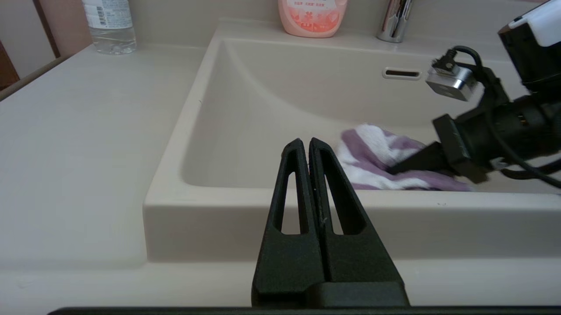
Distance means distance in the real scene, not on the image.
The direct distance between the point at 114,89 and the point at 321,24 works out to 330mm.
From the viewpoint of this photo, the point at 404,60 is 470mm away.
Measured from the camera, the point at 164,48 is 518mm away.
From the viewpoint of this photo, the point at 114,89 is 386mm away.
